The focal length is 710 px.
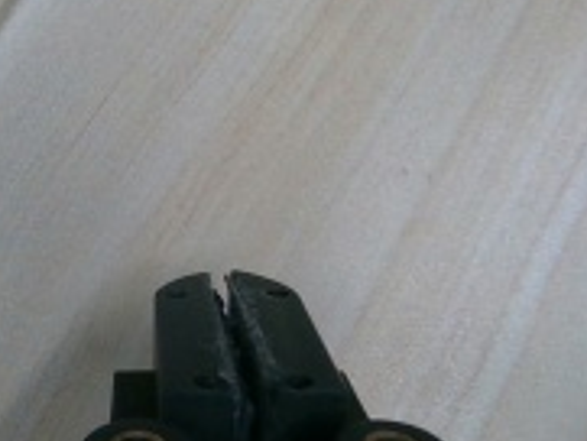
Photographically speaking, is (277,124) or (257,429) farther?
(277,124)

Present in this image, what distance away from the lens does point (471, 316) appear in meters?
0.13

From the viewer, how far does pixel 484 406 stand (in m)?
0.13

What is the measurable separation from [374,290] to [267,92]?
0.04 m

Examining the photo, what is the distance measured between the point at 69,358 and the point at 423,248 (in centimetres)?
6.5

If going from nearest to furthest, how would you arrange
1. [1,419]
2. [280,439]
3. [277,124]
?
[280,439]
[1,419]
[277,124]

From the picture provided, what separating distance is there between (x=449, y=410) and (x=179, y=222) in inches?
2.24

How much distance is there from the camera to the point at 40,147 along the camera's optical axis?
12.1 centimetres

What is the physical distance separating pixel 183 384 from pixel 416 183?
0.233ft

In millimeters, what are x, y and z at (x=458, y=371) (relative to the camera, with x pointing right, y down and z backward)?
(28, 27, -128)

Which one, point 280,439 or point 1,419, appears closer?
point 280,439

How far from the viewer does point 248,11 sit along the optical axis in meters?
0.13

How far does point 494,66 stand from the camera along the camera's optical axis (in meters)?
0.14

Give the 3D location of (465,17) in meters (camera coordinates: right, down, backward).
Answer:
(0.031, -0.037, -0.143)

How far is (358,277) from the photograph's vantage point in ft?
0.42

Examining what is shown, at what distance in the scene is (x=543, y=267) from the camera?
0.14m

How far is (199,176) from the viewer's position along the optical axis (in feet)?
0.41

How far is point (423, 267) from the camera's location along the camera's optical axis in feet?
0.43

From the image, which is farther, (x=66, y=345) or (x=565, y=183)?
(x=565, y=183)

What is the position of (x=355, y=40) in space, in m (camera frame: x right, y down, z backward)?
(0.010, -0.033, -0.137)

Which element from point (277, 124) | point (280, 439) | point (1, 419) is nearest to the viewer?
point (280, 439)

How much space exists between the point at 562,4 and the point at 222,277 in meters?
0.08
